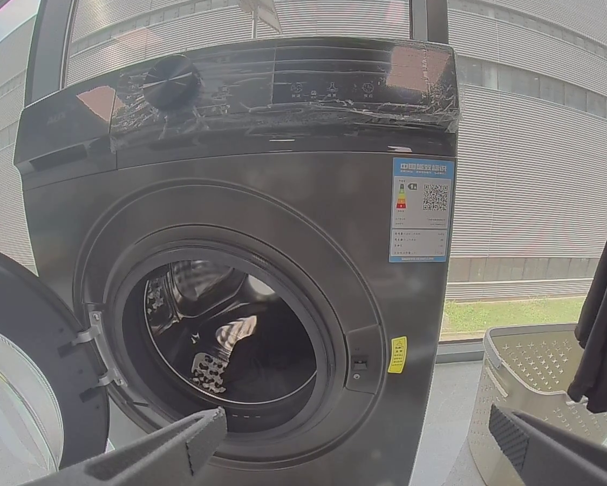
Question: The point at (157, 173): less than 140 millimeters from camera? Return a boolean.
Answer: False

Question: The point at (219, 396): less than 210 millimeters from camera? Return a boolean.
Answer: False

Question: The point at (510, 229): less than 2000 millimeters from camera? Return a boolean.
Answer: True

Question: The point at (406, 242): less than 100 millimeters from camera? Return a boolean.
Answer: False

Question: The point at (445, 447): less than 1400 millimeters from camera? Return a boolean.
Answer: True

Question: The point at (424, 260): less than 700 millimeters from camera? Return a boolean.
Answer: True

